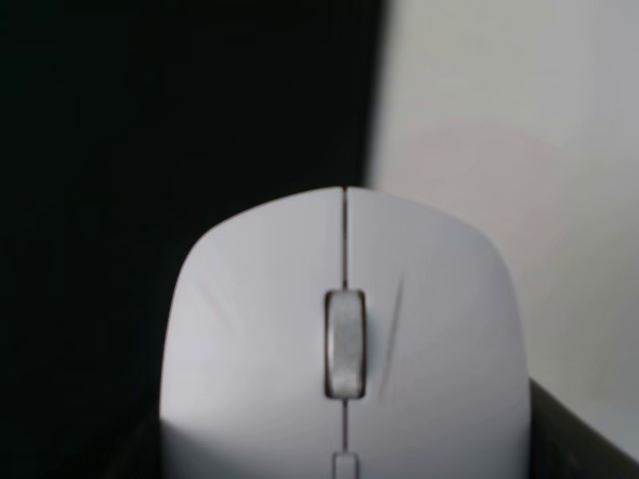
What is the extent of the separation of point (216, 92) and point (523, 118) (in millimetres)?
96

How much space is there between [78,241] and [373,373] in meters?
0.14

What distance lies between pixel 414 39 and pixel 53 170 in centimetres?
12.0

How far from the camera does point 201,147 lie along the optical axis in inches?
7.61

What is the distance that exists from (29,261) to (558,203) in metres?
0.17

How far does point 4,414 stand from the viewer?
8.39 inches

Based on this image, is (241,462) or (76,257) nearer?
(241,462)

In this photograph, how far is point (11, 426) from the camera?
0.21 m

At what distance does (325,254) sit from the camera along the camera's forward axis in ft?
0.31

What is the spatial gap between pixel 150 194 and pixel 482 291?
13.1cm

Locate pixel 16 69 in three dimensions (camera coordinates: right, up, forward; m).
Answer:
(-0.093, 0.052, 0.187)

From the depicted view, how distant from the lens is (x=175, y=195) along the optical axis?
0.645 ft

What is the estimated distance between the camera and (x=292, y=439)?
3.44 inches

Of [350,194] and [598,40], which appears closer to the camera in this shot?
[350,194]

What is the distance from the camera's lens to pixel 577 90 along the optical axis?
187 mm

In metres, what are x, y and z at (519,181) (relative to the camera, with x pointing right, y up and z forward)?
(0.063, 0.019, 0.194)

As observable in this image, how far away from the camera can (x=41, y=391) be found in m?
0.21

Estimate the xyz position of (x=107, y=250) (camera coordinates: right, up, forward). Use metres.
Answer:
(-0.070, -0.003, 0.200)

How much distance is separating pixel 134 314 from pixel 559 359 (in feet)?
0.47

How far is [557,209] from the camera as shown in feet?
0.64
